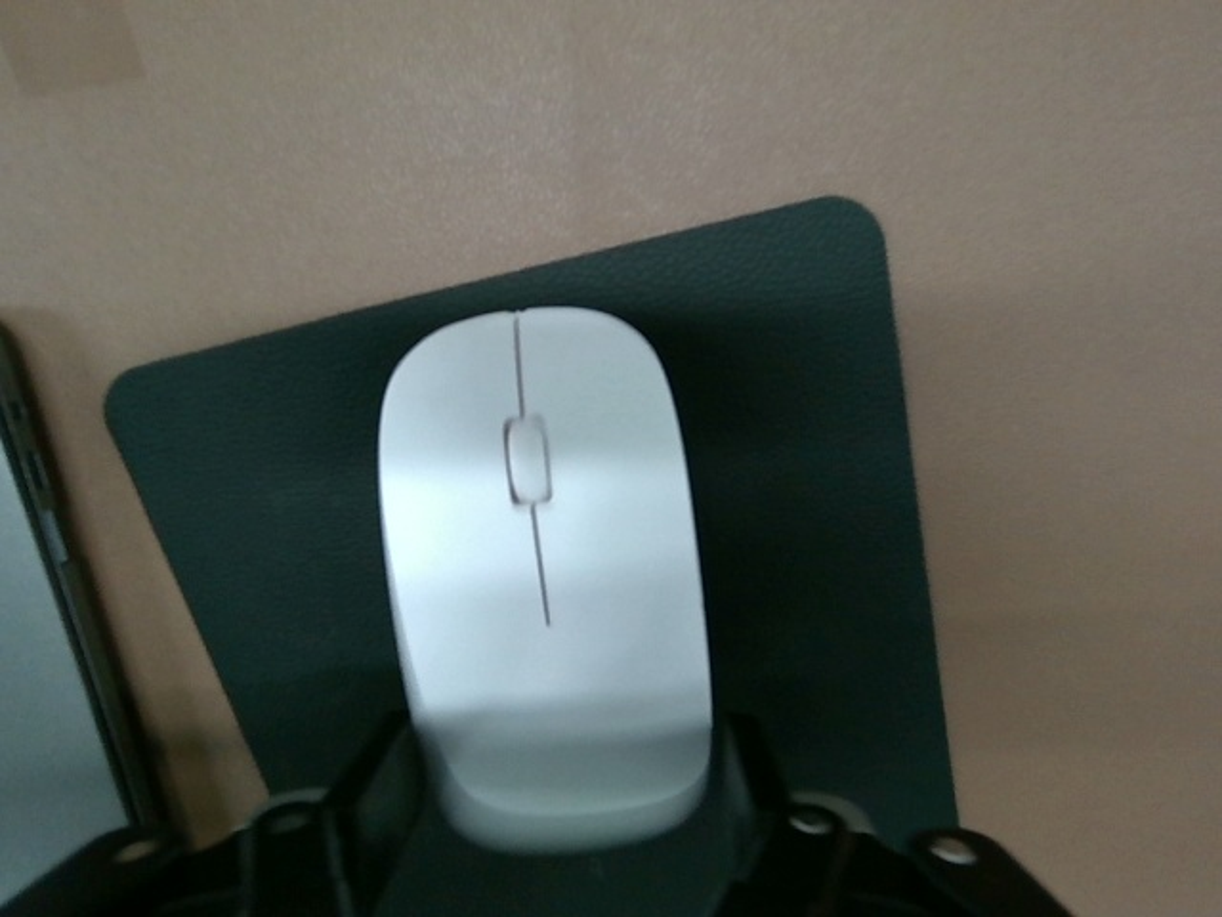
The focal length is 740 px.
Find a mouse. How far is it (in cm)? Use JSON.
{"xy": [537, 495], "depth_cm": 13.2}
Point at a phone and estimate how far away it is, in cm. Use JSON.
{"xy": [79, 782], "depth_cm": 16.6}
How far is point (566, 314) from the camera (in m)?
0.134
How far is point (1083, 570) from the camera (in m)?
0.165
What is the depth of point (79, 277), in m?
0.146
